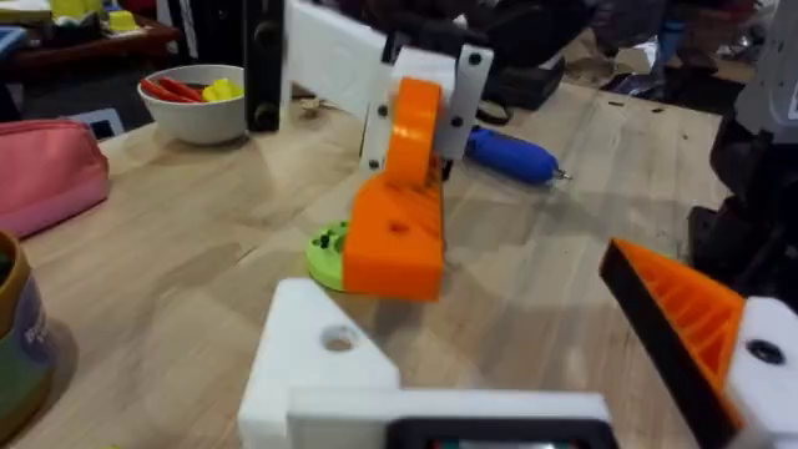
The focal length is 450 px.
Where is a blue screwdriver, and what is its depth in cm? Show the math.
Pixel: (514, 156)
Edge pixels: (512, 178), (525, 141)
Span in the image = sqrt((525 - 512)^2 + (178 - 141)^2) = 39 px
Actual span ≈ 4.7 cm
Distance = focal length * actual span / span in the image = 450 * 4.7 / 39 = 54.2 cm
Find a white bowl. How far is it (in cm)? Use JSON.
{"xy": [206, 124], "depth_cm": 55.8}
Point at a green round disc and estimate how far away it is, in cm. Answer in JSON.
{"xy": [326, 245], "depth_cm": 41.9}
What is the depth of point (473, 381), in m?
0.336
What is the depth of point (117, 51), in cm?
133.8
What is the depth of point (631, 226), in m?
0.512
